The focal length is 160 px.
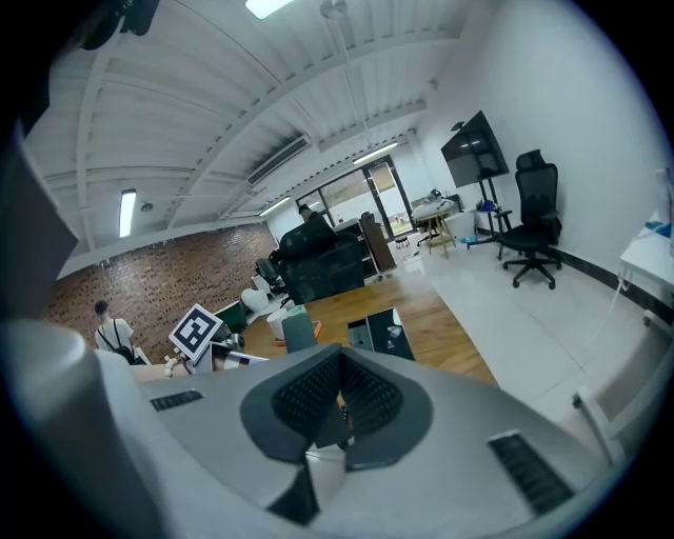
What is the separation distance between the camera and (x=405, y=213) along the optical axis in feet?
13.055

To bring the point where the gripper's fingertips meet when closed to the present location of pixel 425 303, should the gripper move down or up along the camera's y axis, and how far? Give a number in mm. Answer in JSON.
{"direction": "down", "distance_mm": 48}

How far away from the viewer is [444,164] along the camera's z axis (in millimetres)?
2366

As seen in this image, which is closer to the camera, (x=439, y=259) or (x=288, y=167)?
(x=439, y=259)

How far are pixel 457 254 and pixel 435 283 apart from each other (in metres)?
0.822

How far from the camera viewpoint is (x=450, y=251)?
7.242ft

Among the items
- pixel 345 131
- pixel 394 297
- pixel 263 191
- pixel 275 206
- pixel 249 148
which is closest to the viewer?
pixel 394 297

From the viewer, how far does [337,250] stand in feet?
2.565

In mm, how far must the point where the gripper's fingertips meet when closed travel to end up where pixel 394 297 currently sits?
461

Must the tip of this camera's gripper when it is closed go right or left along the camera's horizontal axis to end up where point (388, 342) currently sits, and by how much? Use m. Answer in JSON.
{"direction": "right", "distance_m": 0.099}

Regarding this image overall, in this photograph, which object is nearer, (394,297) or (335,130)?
(394,297)

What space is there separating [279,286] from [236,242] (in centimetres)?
224.5

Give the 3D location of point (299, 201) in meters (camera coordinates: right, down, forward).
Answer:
(-1.150, -1.976, 4.444)

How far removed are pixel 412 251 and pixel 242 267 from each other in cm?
411.5

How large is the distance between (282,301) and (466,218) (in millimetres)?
3689

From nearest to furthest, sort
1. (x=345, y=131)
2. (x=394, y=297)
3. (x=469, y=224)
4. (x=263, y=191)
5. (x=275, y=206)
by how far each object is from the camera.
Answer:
(x=394, y=297), (x=469, y=224), (x=345, y=131), (x=263, y=191), (x=275, y=206)

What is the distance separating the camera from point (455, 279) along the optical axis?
1.530 meters

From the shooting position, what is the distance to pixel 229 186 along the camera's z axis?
8.582ft

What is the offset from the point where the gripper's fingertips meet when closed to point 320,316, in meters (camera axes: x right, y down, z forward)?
(-0.063, 0.139, 0.507)

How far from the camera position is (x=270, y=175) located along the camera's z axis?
2.521 meters

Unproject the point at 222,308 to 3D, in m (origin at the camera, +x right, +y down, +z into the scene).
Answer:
(-2.554, 0.904, 3.008)

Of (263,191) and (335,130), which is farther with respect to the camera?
(263,191)

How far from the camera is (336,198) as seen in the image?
14.179 feet

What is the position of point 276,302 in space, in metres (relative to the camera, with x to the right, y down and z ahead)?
(-1.444, 0.807, 3.525)

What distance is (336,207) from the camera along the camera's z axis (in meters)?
4.403

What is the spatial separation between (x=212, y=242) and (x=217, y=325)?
4.236 metres

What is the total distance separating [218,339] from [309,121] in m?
2.897
